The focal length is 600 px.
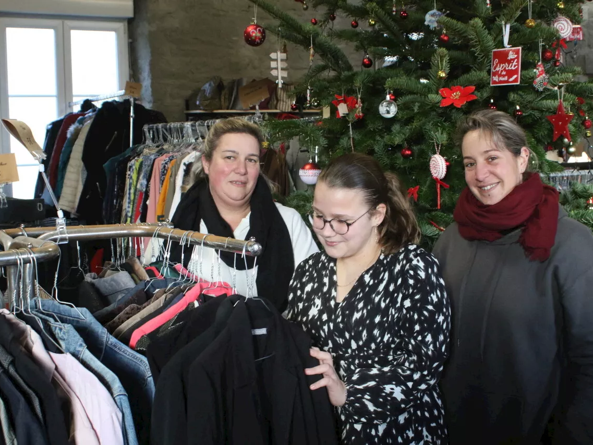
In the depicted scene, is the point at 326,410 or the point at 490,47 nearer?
the point at 326,410

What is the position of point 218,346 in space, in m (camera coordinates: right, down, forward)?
(-0.16, 0.25, 1.19)

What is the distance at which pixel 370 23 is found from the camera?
2503 mm

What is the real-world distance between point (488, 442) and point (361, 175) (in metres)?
0.88

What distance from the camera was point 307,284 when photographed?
1705 millimetres

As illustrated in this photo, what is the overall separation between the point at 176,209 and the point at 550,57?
1.63 metres

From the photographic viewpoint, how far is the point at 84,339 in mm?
1273

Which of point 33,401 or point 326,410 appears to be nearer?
point 33,401

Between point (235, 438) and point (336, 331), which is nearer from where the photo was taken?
point (235, 438)

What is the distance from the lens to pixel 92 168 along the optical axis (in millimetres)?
4501

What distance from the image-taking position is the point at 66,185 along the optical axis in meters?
4.60

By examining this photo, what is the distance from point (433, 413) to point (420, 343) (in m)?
0.25

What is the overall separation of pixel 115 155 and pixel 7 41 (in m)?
2.07

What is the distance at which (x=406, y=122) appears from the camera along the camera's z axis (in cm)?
251

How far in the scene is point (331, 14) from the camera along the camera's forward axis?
265 cm

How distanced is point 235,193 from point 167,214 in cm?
150

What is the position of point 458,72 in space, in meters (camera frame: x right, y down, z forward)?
(0.69, -0.64, 2.53)

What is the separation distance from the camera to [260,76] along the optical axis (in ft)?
20.9

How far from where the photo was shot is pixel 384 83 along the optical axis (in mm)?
2418

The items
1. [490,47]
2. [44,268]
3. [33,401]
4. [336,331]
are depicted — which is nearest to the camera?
[33,401]

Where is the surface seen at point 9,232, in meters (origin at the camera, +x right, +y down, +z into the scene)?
(-0.76, 0.03, 1.59)

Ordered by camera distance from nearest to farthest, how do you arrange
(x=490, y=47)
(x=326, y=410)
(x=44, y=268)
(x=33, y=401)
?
(x=33, y=401) < (x=326, y=410) < (x=490, y=47) < (x=44, y=268)

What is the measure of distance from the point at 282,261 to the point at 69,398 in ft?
3.39
